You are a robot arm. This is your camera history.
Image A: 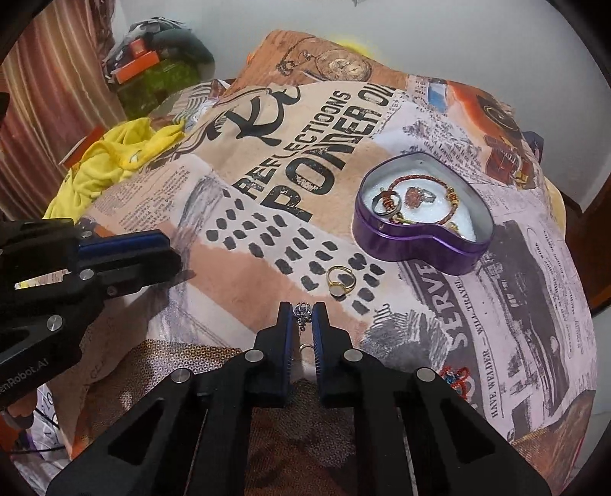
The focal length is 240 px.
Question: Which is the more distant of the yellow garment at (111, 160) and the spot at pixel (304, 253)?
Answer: The yellow garment at (111, 160) is more distant.

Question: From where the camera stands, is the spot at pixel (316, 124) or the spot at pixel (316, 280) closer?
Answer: The spot at pixel (316, 280), I think.

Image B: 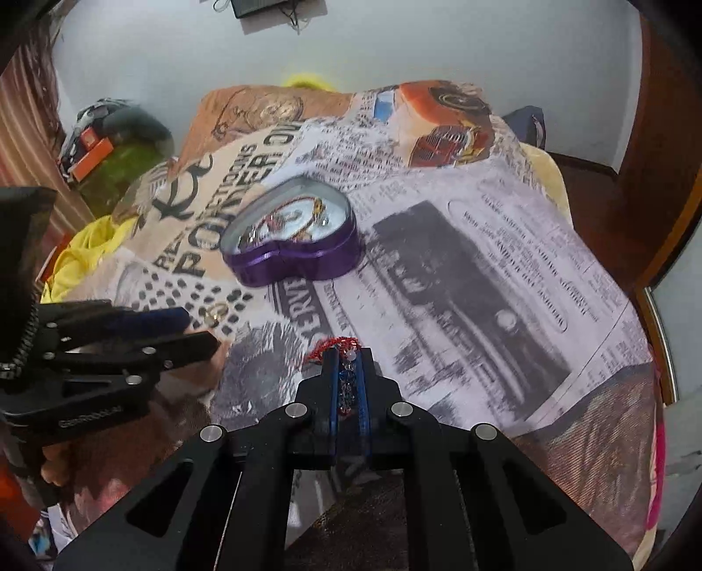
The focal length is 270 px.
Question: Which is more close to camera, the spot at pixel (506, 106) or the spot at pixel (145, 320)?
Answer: The closer one is the spot at pixel (145, 320).

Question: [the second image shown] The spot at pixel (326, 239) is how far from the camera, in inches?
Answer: 6.3 inches or so.

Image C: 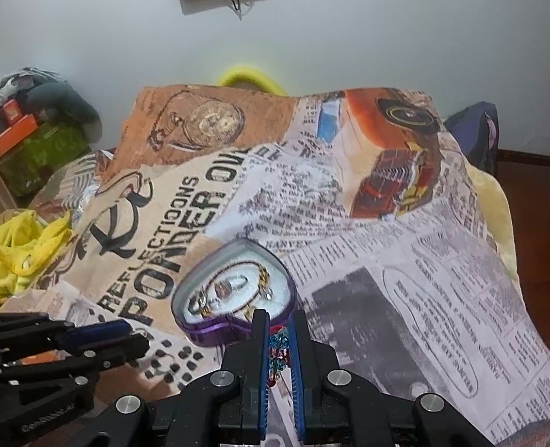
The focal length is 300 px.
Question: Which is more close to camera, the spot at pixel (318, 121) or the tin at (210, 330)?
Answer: Looks like the tin at (210, 330).

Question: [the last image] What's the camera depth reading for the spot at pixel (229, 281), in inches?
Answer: 9.7 inches, roughly.

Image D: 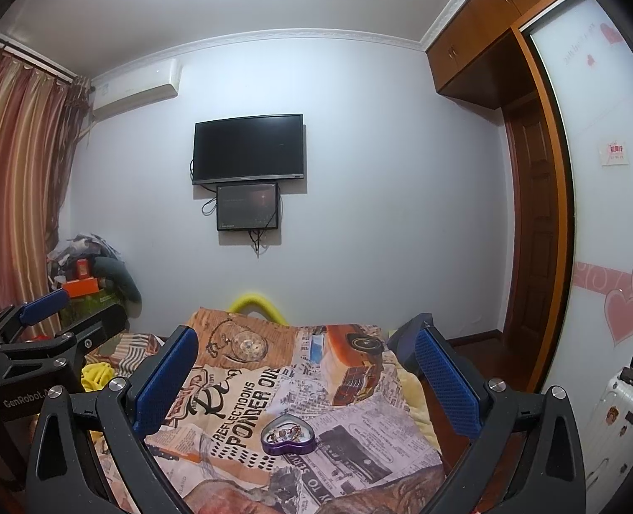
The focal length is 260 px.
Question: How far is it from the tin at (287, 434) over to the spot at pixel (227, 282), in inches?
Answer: Around 53.5 inches, point to point.

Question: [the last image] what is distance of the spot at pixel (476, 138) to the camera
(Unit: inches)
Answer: It's about 64.8 inches away.

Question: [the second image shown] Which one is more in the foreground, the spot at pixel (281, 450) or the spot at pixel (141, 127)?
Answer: The spot at pixel (281, 450) is closer to the camera.

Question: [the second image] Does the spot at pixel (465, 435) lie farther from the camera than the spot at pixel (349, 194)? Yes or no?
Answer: no

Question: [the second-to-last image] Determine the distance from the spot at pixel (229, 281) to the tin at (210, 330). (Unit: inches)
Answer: Roughly 1.9 inches in a straight line.

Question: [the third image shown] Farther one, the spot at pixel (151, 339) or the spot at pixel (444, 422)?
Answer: I think the spot at pixel (151, 339).

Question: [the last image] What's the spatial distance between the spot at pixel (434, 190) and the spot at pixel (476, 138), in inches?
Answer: Just about 26.5 inches.

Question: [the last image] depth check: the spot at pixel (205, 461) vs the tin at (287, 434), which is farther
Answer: The tin at (287, 434) sits farther back.

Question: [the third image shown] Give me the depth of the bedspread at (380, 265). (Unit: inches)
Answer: Somewhere near 10.0 inches.

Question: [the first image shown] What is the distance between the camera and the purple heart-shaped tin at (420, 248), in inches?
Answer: About 5.4 inches.

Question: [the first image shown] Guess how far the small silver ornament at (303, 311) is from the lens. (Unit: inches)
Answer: I'd say 5.0 inches.

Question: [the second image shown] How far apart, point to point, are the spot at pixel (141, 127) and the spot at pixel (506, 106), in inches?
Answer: Somewhere around 80.2 inches.

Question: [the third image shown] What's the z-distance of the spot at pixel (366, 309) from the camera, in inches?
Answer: Looks like 8.8 inches.

